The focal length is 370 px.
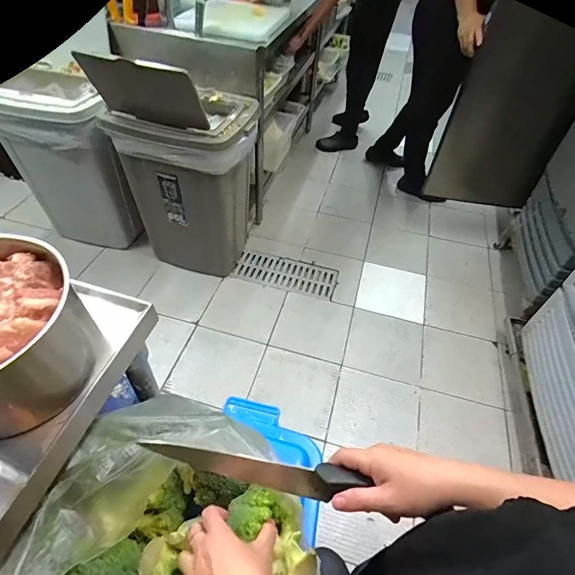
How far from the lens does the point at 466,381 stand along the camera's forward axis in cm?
142.5

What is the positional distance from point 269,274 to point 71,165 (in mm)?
929

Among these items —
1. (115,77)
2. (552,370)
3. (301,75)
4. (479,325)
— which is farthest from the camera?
(301,75)

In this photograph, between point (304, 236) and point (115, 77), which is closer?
point (115, 77)

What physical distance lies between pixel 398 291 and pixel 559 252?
2.041 ft

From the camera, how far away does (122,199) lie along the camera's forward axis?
162.6cm

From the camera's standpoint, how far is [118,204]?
162.2 centimetres

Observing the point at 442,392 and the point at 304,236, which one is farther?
the point at 304,236

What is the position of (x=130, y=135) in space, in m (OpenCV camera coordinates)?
(-0.530, -0.514, 1.256)

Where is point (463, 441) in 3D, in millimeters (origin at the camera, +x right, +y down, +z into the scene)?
(599, 523, 1266)

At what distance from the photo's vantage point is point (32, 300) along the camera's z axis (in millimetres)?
360

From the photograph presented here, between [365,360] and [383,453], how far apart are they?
1.233 m

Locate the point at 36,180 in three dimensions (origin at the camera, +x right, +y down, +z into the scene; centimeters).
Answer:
(-106.9, -45.4, 158.0)

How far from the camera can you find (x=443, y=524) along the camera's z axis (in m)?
0.302

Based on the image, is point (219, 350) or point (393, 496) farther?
point (219, 350)

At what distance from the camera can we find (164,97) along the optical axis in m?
1.083

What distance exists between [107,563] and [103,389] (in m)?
0.201

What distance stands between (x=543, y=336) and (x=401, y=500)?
4.026 ft

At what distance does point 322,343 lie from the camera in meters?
1.597

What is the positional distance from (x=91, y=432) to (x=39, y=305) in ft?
0.667

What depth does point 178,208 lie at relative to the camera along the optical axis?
56.40 inches

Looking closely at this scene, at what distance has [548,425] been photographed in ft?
4.016

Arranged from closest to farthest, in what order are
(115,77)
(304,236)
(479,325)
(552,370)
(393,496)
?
(393,496), (115,77), (552,370), (479,325), (304,236)
